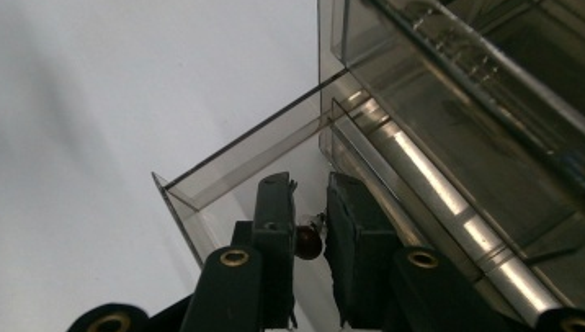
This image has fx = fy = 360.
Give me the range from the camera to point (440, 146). 92 mm.
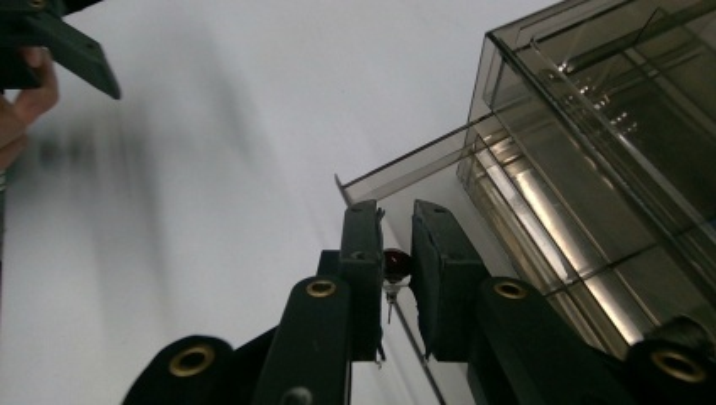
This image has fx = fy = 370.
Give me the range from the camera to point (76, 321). 220 mm.
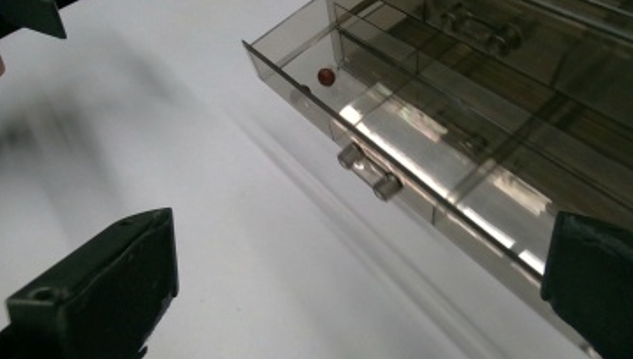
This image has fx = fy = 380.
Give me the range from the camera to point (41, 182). 293 mm.
